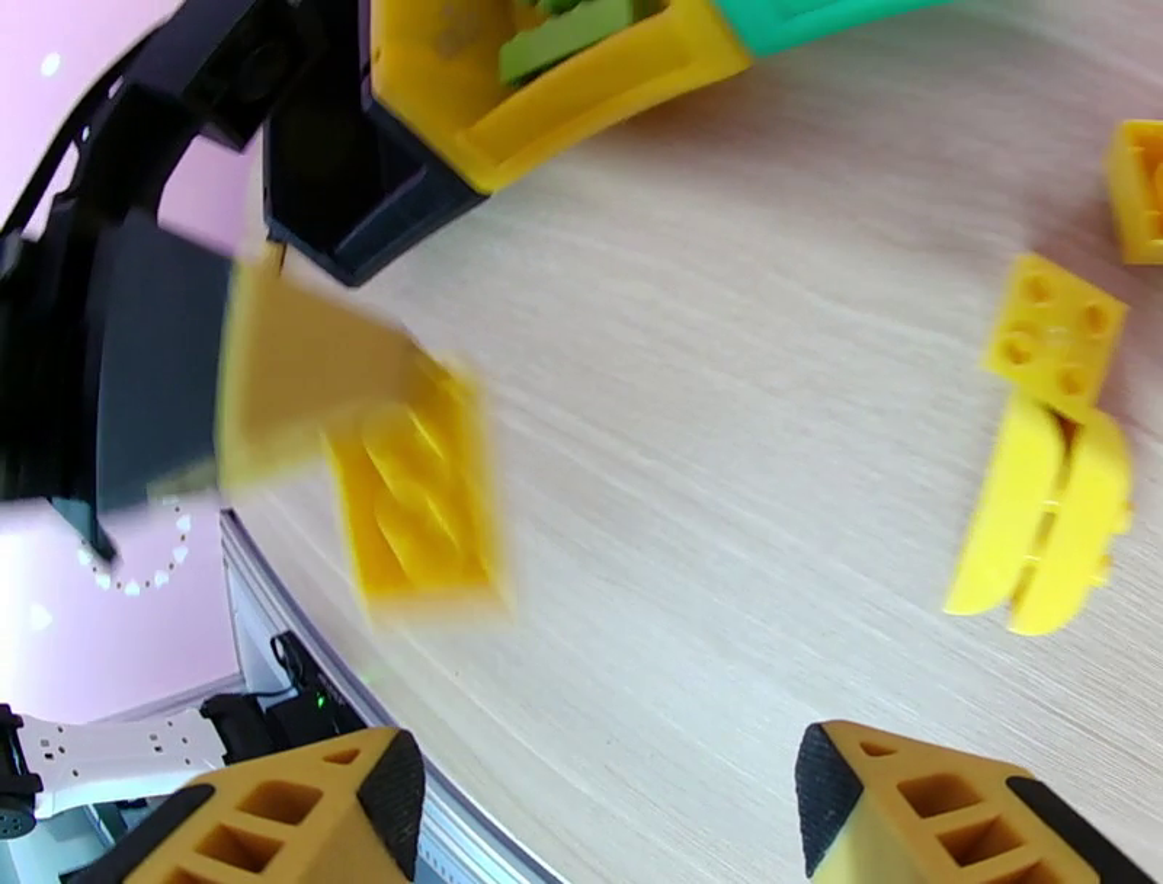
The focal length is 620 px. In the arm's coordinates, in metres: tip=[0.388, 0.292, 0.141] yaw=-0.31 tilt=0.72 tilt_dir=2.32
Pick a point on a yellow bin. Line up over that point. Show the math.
Yellow bin: at (612, 87)
Spot straight below the gripper: (847, 556)
Offset right in the image ≈ -0.064 m
Offset up in the image ≈ 0.156 m
Image right, in the arm's axes = (cos(yaw), sin(yaw)) = (cos(-0.31), sin(-0.31)) = (0.952, -0.305)
Image up, in the arm's axes = (-sin(yaw), cos(yaw)) = (0.305, 0.952)
Move = offset right * image right + offset up * image up = -0.064 * (0.952, -0.305) + 0.156 * (0.305, 0.952) = (-0.013, 0.168) m
Goal = tip + move = (0.388, 0.292) + (-0.013, 0.168) = (0.375, 0.460) m
Distance to move = sqrt((-0.013)^2 + 0.168^2) = 0.169 m
Lined up before the move (within 0.02 m)? 0.169 >= 0.02, so no
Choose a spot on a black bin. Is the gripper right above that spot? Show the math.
Black bin: at (364, 220)
Spot straight below the gripper: (847, 556)
Offset right in the image ≈ -0.206 m
Offset up in the image ≈ 0.137 m
Image right, in the arm's axes = (cos(yaw), sin(yaw)) = (cos(-0.31), sin(-0.31)) = (0.952, -0.305)
Image up, in the arm's axes = (-sin(yaw), cos(yaw)) = (0.305, 0.952)
Move = offset right * image right + offset up * image up = -0.206 * (0.952, -0.305) + 0.137 * (0.305, 0.952) = (-0.154, 0.193) m
Goal = tip + move = (0.388, 0.292) + (-0.154, 0.193) = (0.234, 0.485) m
Distance to move = sqrt((-0.154)^2 + 0.193^2) = 0.247 m
Lined up (within 0.02 m)? 0.247 >= 0.02, so no
